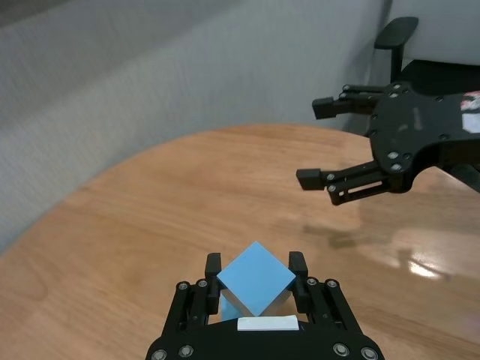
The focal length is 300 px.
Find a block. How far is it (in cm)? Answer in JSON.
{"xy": [256, 279], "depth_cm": 15.3}
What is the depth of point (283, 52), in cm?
69.9
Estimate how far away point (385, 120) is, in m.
0.211
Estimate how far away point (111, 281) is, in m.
0.312
